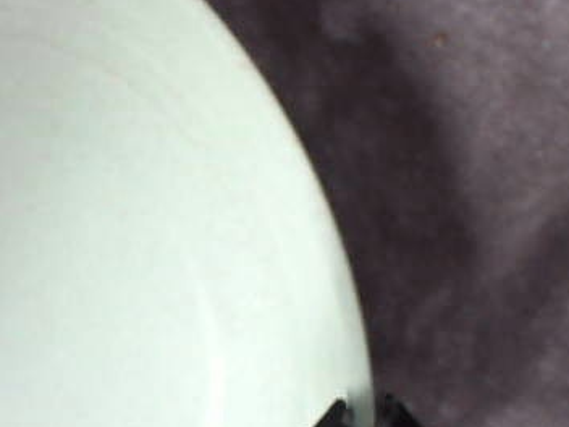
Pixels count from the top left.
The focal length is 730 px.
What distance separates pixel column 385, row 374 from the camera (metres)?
0.139
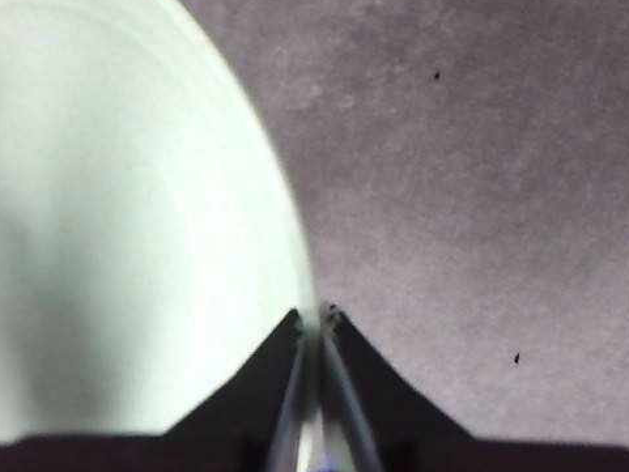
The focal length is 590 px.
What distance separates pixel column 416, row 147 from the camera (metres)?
0.344
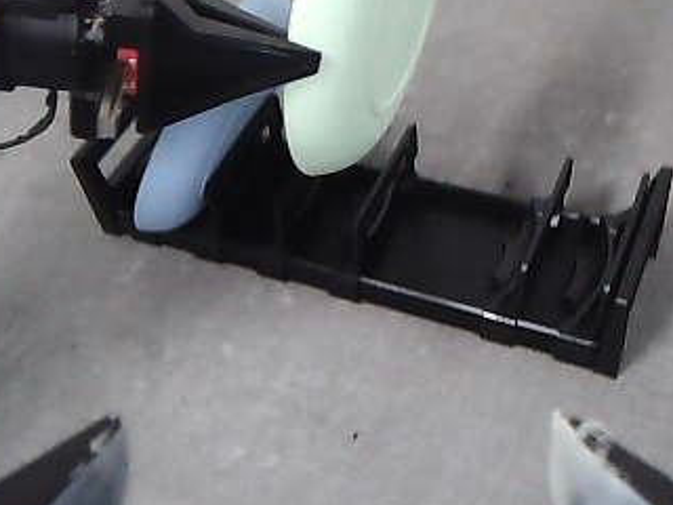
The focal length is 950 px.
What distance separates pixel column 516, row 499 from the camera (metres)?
0.551
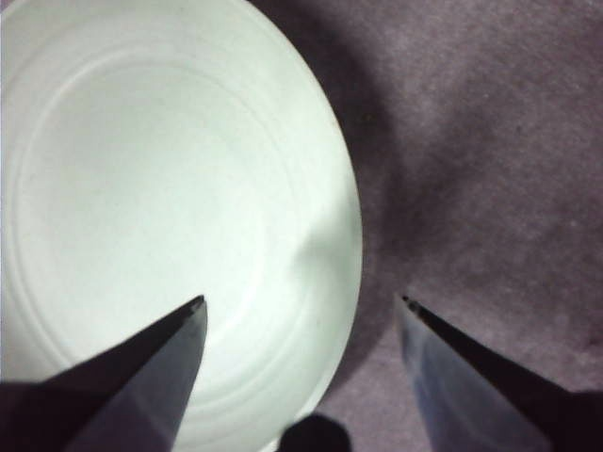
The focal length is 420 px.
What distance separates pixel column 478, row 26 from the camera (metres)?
0.137
